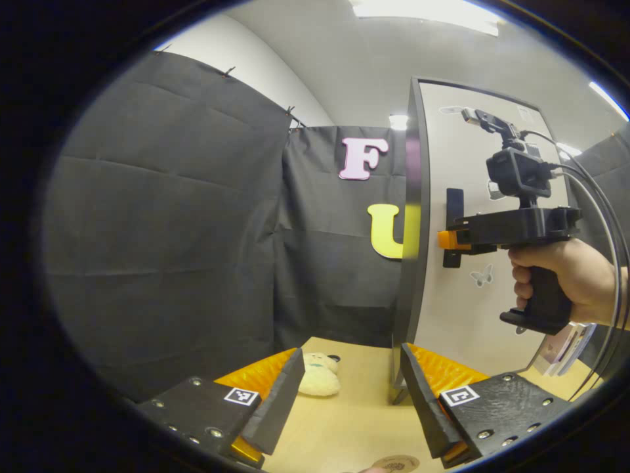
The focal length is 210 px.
Q1. what is distance of the spot at pixel x=258, y=370 to the camera
(1) 10.5 centimetres
(2) 20.2 centimetres
(3) 38.9 centimetres
A1. (1)

Q2. camera to the spot at pixel x=502, y=207 distance pls
(1) 137.1 centimetres
(2) 64.0 centimetres
(3) 293.7 centimetres
(4) 29.9 centimetres
A2. (4)

Q3. How far from the camera would you say the spot at pixel x=454, y=287 is?
(1) 18.1 centimetres
(2) 33.6 centimetres
A3. (2)

Q4. What depth does the camera see the spot at pixel x=367, y=203 at?
(1) 57.3 centimetres
(2) 126.0 centimetres
A4. (2)

